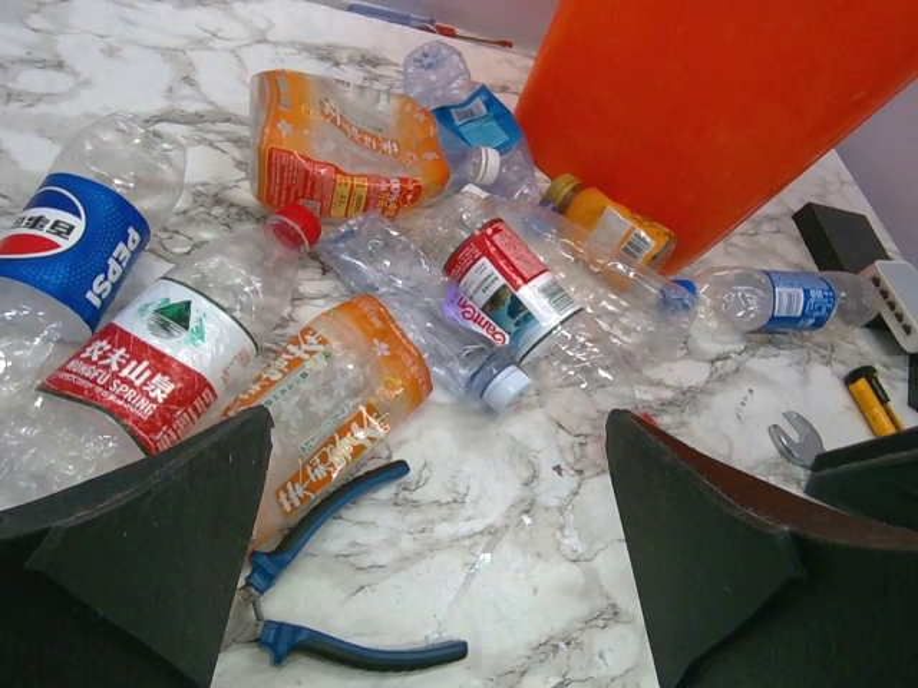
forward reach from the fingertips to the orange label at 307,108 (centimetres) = 30.6
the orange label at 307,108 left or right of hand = left
